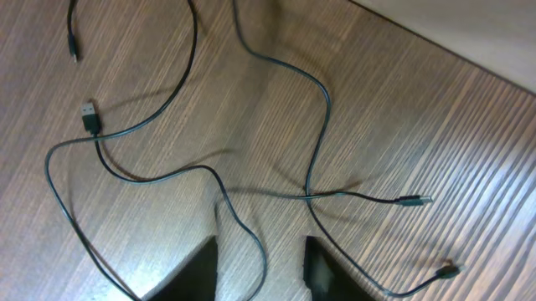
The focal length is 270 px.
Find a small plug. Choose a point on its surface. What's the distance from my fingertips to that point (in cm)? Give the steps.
Where the fingertips would meet: pixel (264, 249), depth ~ 9.5 cm
Small plug: pixel (90, 116), depth ~ 28.6 cm
Ahead = object depth - fingertip depth = 28.6 - 9.5 = 19.1 cm
Right of the fingertips ~ -18.6 cm
Down from the fingertips ~ -7.0 cm
Total distance = sqrt(ahead**2 + right**2 + down**2) = sqrt(19.1**2 + (-18.6)**2 + (-7.0)**2) = 27.6 cm
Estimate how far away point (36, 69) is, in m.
0.295
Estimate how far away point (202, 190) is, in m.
0.286
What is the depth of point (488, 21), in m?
0.195
